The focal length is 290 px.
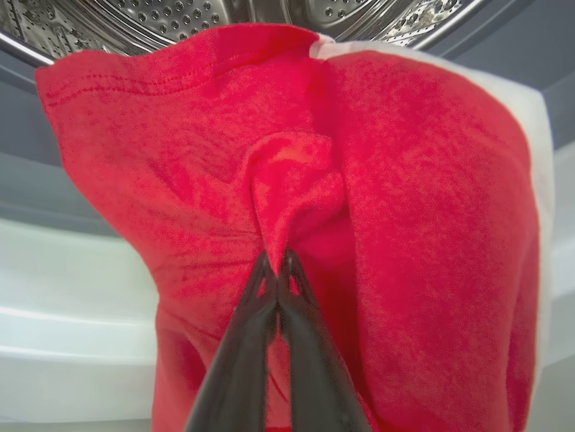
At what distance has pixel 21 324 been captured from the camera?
0.134 metres

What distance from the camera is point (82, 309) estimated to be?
0.142 metres

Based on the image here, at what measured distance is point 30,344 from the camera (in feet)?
0.444

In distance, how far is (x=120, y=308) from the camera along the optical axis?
0.146 m

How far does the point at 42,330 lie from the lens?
5.42 inches

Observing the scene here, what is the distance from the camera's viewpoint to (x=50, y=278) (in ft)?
0.413
